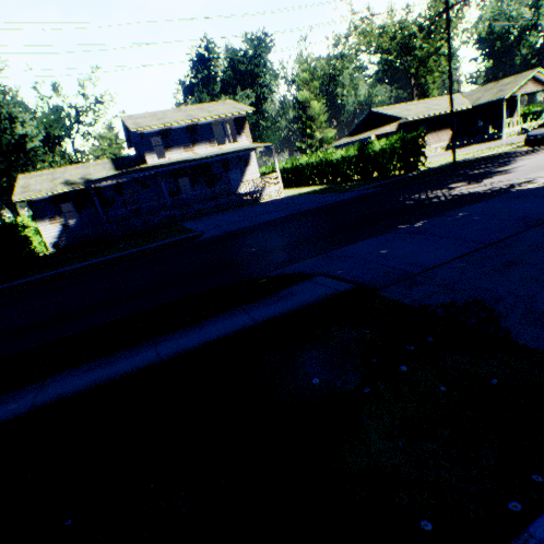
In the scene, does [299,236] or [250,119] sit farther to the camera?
[250,119]

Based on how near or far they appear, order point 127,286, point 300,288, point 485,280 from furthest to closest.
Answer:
point 127,286 → point 300,288 → point 485,280

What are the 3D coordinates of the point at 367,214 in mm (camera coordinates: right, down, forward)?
(3876, -2260, 14056)

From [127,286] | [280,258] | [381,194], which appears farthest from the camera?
[381,194]

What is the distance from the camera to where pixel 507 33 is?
8014 cm

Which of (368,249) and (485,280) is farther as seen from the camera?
(368,249)

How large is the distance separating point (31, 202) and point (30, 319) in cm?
2475

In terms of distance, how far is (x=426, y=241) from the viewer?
8406mm

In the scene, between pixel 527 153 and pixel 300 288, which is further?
pixel 527 153

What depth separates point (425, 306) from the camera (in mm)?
5223

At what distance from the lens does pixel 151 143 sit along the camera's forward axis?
32.9 meters

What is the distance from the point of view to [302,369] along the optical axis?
4.34 meters

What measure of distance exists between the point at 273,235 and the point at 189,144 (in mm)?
23541

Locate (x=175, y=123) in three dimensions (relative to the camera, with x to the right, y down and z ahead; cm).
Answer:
(-831, -1276, 3225)

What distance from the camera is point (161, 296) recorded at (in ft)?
31.0

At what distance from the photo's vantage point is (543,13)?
74469mm

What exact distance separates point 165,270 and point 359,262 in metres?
7.31

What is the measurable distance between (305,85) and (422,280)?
71607mm

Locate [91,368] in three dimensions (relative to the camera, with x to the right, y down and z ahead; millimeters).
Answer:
(-2938, 1601, 5797)

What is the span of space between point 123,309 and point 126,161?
30.5 m

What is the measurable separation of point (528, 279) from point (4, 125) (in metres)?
39.6

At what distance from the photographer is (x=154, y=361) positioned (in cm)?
551

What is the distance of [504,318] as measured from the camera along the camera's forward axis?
14.6 ft
